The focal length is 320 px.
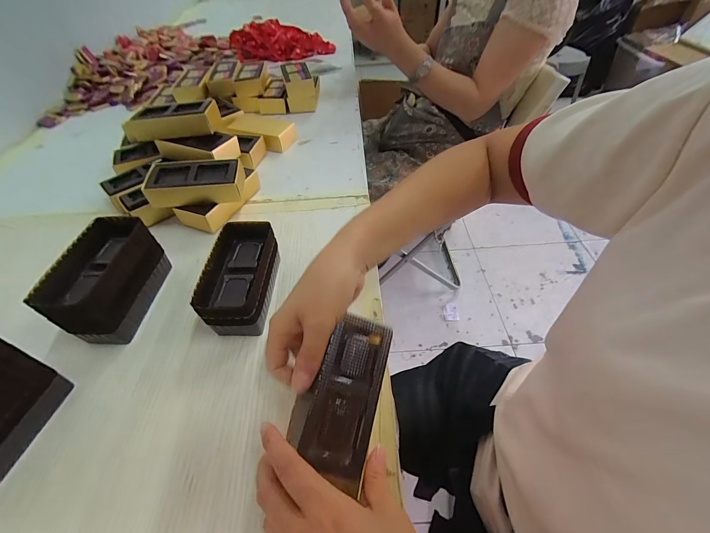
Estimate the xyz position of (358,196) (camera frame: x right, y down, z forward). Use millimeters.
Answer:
(5, -103, 474)

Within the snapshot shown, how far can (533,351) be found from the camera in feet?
3.454

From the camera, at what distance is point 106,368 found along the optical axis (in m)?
0.317

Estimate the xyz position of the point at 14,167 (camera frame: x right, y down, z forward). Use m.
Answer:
(-0.628, -0.182, 0.595)

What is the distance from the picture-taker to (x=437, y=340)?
1101mm

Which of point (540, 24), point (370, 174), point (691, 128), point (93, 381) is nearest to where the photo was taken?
point (691, 128)

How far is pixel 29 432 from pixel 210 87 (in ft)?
2.077

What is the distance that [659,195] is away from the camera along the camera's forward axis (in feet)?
0.663

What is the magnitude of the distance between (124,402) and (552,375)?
375mm

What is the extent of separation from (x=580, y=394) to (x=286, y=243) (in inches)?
13.57

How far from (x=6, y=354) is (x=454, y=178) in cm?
40.2

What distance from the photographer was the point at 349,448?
0.229m

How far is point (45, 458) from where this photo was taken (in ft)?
0.870

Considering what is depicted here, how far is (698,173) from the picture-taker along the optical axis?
0.594 ft

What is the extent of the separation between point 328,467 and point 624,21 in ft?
9.461

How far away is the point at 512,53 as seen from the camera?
642mm

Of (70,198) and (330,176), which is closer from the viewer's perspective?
(330,176)

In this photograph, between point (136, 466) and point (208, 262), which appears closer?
point (136, 466)

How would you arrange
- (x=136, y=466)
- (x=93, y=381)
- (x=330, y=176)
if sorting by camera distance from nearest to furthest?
(x=136, y=466) → (x=93, y=381) → (x=330, y=176)

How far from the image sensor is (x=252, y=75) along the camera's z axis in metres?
0.664

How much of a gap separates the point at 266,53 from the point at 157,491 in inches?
40.01

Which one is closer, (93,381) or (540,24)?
(93,381)

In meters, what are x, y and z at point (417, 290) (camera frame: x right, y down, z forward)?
(0.239, 0.093, 1.233)
